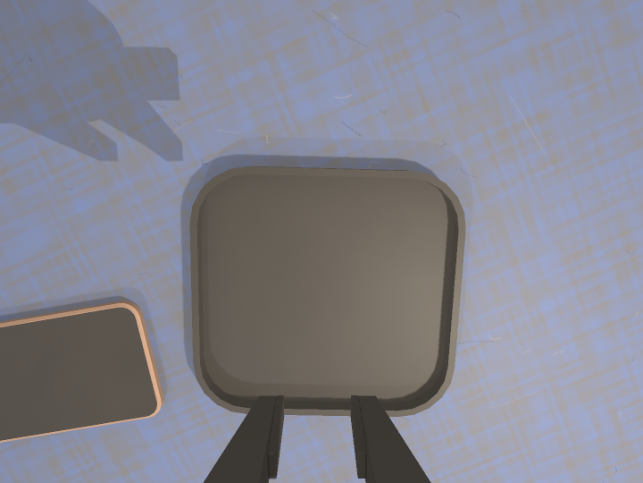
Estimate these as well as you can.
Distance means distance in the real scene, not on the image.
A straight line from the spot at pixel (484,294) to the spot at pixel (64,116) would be 268 mm long.
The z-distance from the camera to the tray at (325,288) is 290 mm.
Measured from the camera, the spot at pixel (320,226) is 283 mm away.
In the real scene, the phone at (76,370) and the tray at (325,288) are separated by 159 mm, point to point.
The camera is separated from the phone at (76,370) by 292 mm.
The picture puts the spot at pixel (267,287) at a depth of 290 mm.
